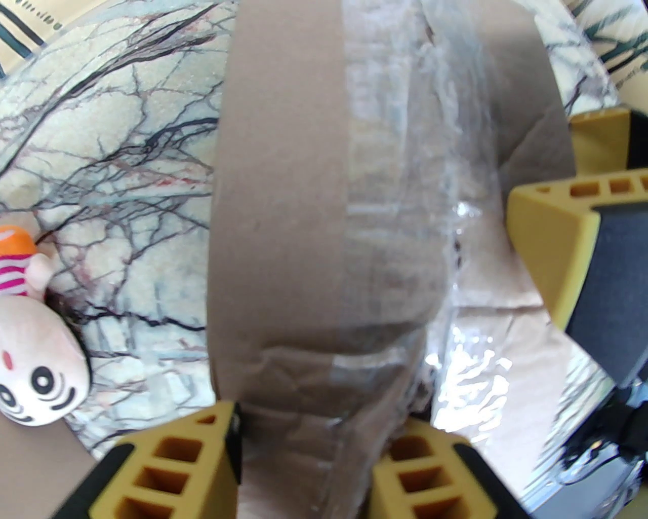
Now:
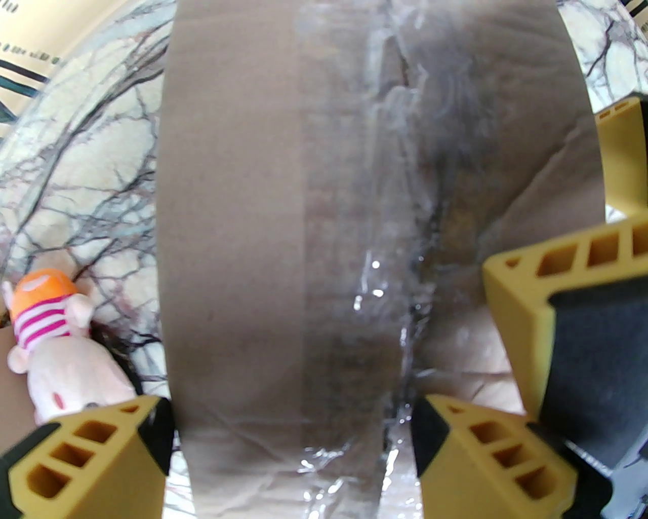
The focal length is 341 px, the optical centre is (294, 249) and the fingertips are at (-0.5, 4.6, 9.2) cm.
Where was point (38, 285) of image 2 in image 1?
[3, 239]
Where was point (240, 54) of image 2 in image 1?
[296, 20]
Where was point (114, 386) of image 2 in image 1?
[66, 353]
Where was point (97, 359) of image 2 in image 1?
[52, 323]
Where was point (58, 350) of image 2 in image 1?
[14, 308]
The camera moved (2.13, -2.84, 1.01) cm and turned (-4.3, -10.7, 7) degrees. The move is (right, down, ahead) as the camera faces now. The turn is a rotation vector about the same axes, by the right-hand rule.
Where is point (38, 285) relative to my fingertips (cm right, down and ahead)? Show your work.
Same point in image 1: (3, 239)
Lens distortion: too large to triangulate
Estimated depth ≈ 22.1 cm
Right of the camera ≈ -21.7 cm
Down from the camera ≈ 3.1 cm
Offset = (right, down, depth) - fingertips = (-21.7, 3.1, 22.1) - (-0.5, 4.6, 9.2) = (-21.2, -1.5, 12.9) cm
Between the fingers? no
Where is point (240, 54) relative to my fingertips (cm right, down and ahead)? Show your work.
Same point in image 1: (296, 20)
Lens distortion: small
Without the rotation = (296, 20) rotated by (4.3, 10.7, -7) degrees = (330, -25)
Shift in x = 330 - 240 = 90 px
Pixels from centre = 330 - 294 = 36 px
Depth = (focal length * move right - pixels from centre * move ahead) / shift = (341 * 2.13 - 36 * 1.01) / 90 = (726.33 - 36.36) / 90 = 689.97 / 90 = 7.7 cm
Right of the camera ≈ -1.4 cm
Down from the camera ≈ -5.1 cm
Offset = (right, down, depth) - fingertips = (-1.4, -5.1, 7.7) - (-0.5, 4.6, 9.2) = (-0.9, -9.7, -1.5) cm
Between the fingers? no
